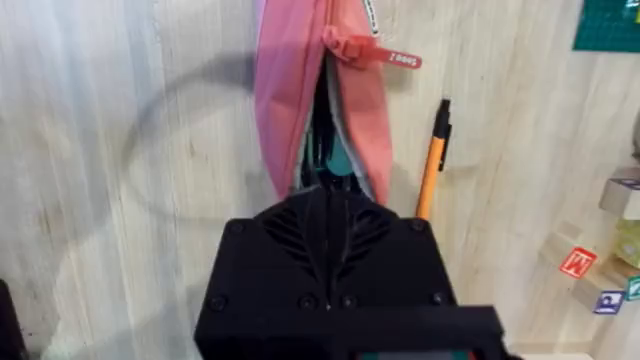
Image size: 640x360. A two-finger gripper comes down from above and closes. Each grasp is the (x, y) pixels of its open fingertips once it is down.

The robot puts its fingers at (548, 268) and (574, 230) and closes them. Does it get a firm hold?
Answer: Yes

